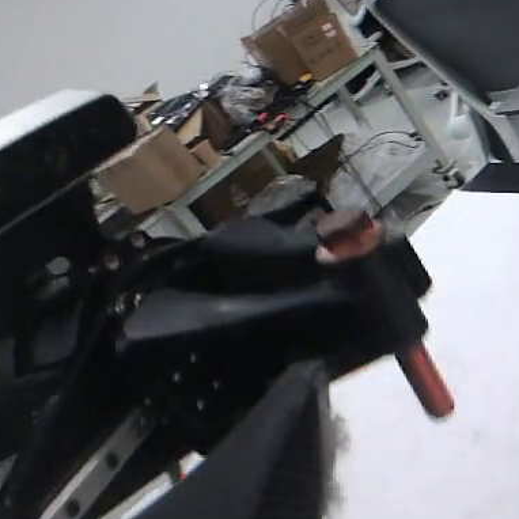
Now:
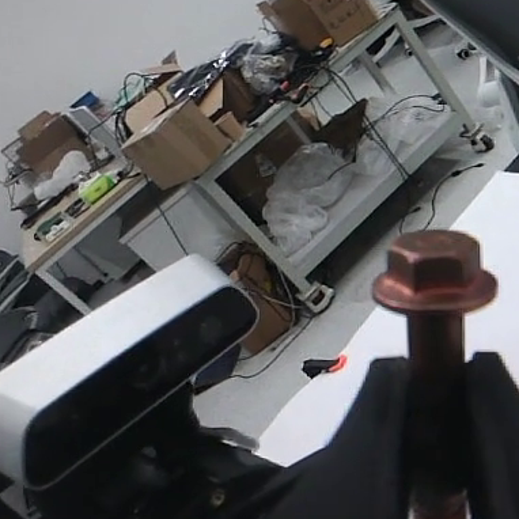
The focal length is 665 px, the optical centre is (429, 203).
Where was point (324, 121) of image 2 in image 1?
[300, 154]
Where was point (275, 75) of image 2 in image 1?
[254, 106]
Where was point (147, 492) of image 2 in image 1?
moved
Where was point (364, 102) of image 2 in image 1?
[341, 137]
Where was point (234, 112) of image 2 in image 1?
[211, 140]
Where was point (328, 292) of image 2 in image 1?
hidden
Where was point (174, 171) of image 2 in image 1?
[147, 196]
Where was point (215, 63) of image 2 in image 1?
[195, 93]
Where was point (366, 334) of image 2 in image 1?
hidden
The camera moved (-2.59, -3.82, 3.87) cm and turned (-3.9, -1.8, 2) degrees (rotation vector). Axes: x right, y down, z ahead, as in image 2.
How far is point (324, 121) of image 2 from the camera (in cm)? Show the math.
Match in image 1: (300, 154)
Lens distortion: small
With the camera's turn undone = (300, 154) rotated by (3.9, 1.8, -2) degrees = (318, 113)
Parallax in y = 113 - 121 = -8 px, too small to triangulate
Depth ≈ 257.2 cm
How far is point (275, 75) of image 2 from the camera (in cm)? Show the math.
Match in image 1: (254, 106)
Lens distortion: small
With the camera's turn undone = (254, 106) rotated by (3.9, 1.8, -2) degrees = (270, 66)
Parallax in y = 66 - 75 = -9 px, too small to triangulate
Depth ≈ 213.7 cm
